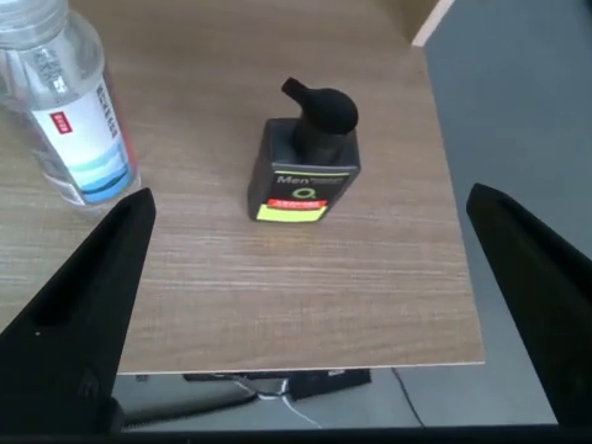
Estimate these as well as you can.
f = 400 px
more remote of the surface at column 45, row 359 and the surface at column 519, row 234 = The surface at column 519, row 234
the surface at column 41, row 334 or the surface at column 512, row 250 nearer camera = The surface at column 41, row 334
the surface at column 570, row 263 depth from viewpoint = 3.5 inches
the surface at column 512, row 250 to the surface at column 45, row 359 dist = 4.0 inches
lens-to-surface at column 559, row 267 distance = 3.5 inches
